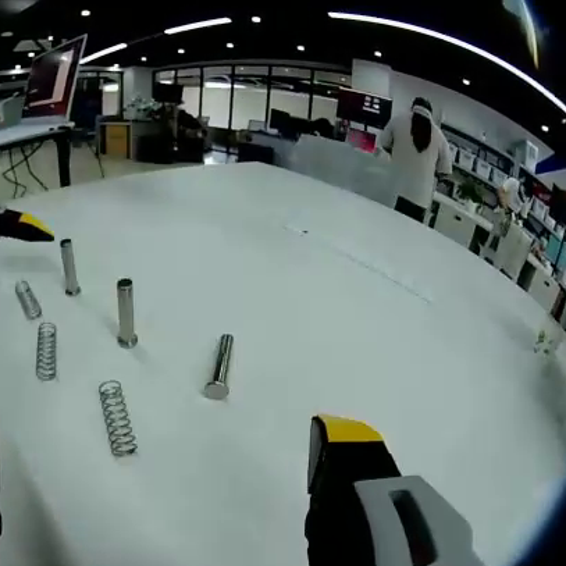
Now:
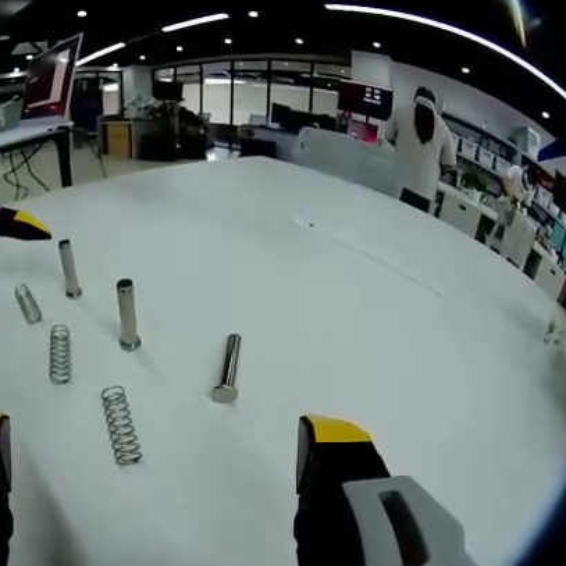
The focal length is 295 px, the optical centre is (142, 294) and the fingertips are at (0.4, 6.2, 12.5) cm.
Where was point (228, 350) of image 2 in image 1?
[221, 349]
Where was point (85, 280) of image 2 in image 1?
[84, 278]
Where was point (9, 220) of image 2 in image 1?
[13, 222]
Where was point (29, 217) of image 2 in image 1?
[34, 219]
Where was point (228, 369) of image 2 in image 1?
[221, 367]
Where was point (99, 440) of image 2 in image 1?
[95, 432]
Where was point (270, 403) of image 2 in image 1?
[261, 403]
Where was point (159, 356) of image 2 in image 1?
[156, 353]
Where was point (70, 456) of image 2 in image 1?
[65, 450]
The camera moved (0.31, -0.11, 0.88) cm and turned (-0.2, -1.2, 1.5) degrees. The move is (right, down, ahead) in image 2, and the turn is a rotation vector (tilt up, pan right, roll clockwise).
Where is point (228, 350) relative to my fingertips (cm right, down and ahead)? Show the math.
Same point in image 1: (221, 349)
Lens distortion: small
With the camera's turn undone = (221, 349) rotated by (0.2, 1.2, -1.5) degrees = (229, 346)
Shift in y = 346 − 350 = -4 px, too small to triangulate
Depth by eye ≈ 21.5 cm
Right of the camera ≈ 6.6 cm
Down from the camera ≈ 4.2 cm
From the fingertips = (right, down, depth) − fingertips = (6.6, 4.2, 21.5) − (0.4, 6.2, 12.5) = (6.2, -2.0, 9.0) cm
If I closed now, would that point be between the fingertips? no
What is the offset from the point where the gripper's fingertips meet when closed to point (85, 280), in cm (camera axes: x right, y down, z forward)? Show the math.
Same point in image 1: (84, 278)
Lens distortion: small
With the camera's turn undone = (84, 278) rotated by (0.2, 1.2, -1.5) degrees = (90, 278)
Shift in x = 90 − 85 = 5 px, too small to triangulate
Depth by eye ≈ 32.3 cm
Right of the camera = (x − centre x) × depth / focal length = (85 − 142) × 32.3 / 295 = -6.2 cm
Down from the camera = (y − centre y) × depth / focal length = (280 − 294) × 32.3 / 295 = -1.5 cm
From the fingertips = (right, down, depth) − fingertips = (-6.2, -1.5, 32.3) − (0.4, 6.2, 12.5) = (-6.6, -7.7, 19.8) cm
If I closed now, would that point be between the fingertips? no
